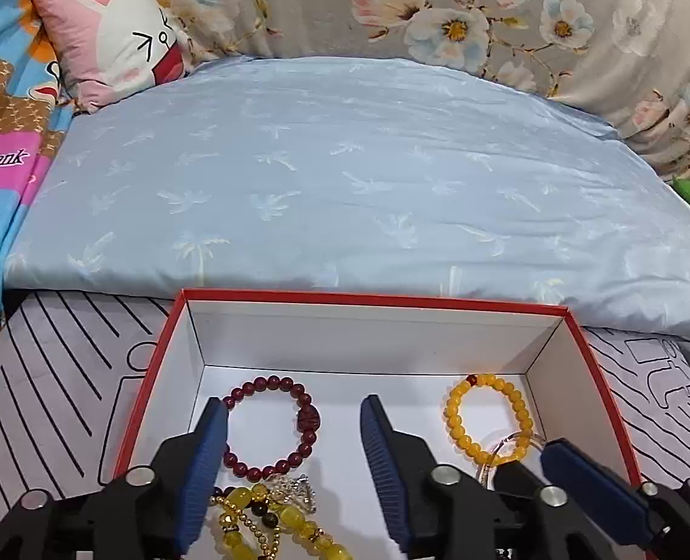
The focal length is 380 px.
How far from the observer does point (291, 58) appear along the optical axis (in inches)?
33.32

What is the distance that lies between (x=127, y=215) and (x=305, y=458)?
242 mm

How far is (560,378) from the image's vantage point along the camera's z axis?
20.3 centimetres

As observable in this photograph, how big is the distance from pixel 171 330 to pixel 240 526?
10.3cm

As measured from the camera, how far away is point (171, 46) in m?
0.69

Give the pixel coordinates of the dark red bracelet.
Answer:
(270,425)

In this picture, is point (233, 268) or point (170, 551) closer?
point (170, 551)

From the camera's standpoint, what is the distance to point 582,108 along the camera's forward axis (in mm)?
844

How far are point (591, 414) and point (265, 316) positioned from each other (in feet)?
0.63

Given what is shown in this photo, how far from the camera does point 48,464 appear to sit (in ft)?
0.48

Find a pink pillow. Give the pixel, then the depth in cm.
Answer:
[115, 40], 52.0 cm

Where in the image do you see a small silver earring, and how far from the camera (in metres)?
(291, 486), 0.166 metres

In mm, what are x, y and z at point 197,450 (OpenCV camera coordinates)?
(-38, 45, 85)

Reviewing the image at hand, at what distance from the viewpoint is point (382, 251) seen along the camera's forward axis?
0.27m

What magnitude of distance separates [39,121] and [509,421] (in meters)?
0.61

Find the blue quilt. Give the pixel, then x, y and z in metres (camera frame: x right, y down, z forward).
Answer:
[352,174], at (0.010, -0.107, 0.368)

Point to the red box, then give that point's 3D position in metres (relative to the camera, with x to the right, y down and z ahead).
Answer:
(595,374), at (0.142, 0.048, 0.171)

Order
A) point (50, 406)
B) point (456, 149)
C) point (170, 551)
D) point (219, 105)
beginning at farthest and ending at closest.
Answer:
point (219, 105) → point (456, 149) → point (50, 406) → point (170, 551)

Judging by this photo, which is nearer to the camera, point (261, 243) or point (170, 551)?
point (170, 551)

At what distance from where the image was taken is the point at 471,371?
23.4 cm

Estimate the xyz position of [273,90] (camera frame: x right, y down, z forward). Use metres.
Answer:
(-0.120, -0.353, 0.620)

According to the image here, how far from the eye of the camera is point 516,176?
0.44 meters
